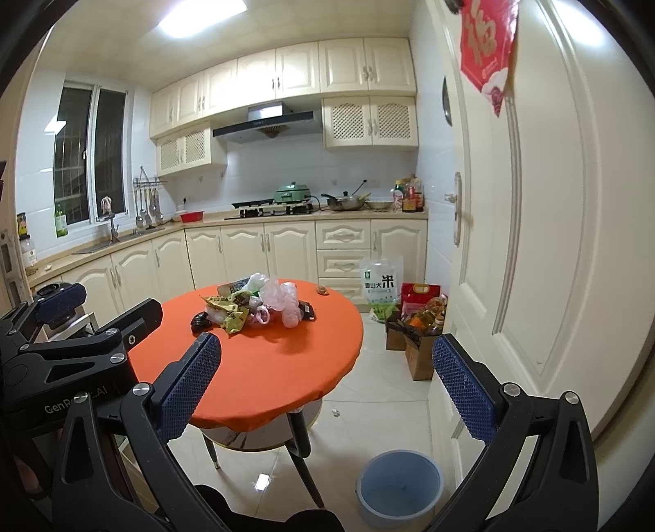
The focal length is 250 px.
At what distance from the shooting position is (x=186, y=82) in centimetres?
182.1

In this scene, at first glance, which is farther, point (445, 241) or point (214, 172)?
point (214, 172)

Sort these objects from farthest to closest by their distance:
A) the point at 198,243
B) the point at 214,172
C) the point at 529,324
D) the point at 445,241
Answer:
the point at 214,172 > the point at 198,243 > the point at 445,241 > the point at 529,324

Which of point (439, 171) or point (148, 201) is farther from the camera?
point (148, 201)

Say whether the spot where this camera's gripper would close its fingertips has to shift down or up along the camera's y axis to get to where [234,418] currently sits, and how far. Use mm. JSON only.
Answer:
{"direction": "down", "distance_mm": 177}

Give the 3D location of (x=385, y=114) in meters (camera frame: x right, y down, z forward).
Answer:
(0.481, -1.201, 1.741)

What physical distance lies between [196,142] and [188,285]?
141.8cm

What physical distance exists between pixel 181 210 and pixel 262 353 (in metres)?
2.826

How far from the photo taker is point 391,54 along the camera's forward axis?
1497 mm

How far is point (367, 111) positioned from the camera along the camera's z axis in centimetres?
176.2

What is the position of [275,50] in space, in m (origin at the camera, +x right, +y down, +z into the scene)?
(-0.455, -1.922, 1.632)

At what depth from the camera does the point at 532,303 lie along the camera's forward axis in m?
0.347

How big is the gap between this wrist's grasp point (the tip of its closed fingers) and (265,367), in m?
0.313

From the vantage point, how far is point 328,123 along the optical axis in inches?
73.16

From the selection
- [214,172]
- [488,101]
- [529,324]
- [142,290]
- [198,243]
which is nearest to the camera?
[529,324]

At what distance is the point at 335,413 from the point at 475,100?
1.345m

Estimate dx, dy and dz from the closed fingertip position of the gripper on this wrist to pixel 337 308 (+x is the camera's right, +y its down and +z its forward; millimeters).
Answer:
(28, 71, 468)

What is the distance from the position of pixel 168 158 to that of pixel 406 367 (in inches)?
114.19

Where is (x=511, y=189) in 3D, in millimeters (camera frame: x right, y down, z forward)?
(383, -153, 400)

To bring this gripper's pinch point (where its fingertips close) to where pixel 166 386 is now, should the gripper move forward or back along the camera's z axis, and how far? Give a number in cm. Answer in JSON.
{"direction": "back", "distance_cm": 5.7}

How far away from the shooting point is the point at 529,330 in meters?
0.345

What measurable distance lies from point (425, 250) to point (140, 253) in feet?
7.072

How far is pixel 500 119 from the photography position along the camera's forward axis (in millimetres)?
390

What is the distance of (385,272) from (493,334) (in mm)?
1284

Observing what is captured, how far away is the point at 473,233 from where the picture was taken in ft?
2.212

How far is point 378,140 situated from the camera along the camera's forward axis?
1.821m

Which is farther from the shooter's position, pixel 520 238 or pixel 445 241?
pixel 445 241
